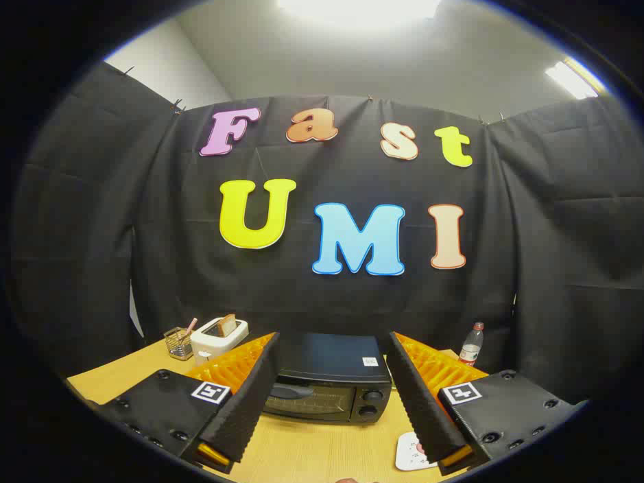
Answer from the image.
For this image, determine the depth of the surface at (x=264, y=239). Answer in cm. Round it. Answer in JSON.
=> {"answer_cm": 79}
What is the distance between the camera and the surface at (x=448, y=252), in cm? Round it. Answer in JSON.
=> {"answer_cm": 78}
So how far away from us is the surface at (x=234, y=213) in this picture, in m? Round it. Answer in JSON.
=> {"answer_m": 0.80}
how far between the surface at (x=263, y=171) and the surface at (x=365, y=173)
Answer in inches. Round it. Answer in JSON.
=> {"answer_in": 16}
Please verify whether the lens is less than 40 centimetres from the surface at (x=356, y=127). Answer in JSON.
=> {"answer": false}
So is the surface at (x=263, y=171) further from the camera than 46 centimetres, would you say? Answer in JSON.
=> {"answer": true}
